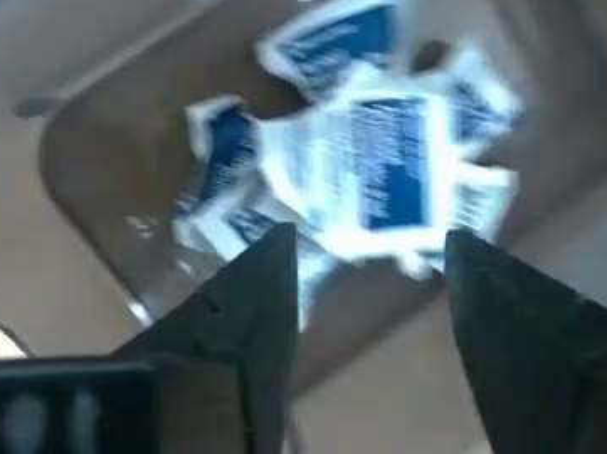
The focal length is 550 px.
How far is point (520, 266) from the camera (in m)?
0.09
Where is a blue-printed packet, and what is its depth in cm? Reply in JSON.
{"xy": [486, 103], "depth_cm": 18.3}
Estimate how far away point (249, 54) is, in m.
0.16
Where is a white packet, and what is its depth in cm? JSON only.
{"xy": [355, 27], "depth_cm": 16.4}
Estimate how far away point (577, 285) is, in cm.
17.6
